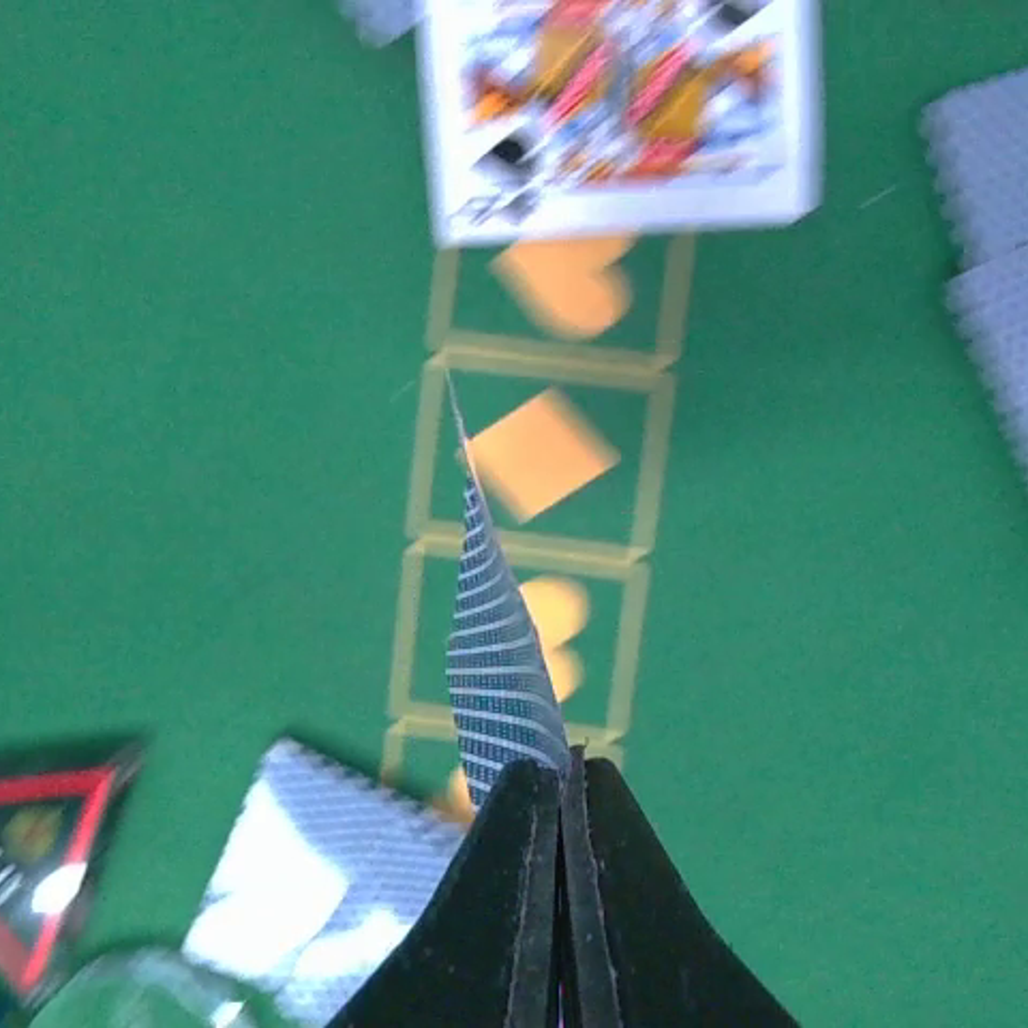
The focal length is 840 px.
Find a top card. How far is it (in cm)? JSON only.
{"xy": [583, 116], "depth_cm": 18.9}
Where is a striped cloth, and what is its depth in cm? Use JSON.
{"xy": [506, 712], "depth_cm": 10.4}
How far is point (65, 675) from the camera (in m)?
0.21
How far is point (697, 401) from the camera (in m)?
0.20
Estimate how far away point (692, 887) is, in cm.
20.7
